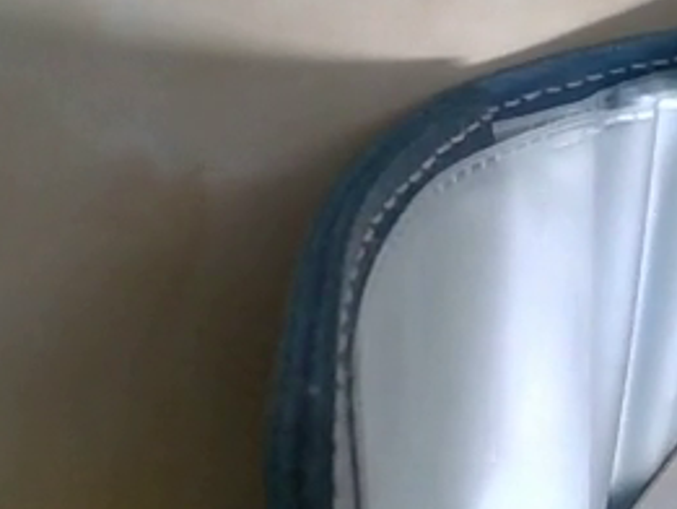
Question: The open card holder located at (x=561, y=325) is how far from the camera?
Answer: approximately 10.7 centimeters

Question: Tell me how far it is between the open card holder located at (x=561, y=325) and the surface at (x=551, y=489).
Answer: approximately 2.1 centimeters

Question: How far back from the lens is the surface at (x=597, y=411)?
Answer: approximately 11.7 centimeters

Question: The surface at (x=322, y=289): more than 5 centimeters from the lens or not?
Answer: yes

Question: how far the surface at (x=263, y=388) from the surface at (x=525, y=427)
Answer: approximately 3.1 centimeters

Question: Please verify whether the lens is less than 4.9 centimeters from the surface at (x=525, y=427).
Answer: no

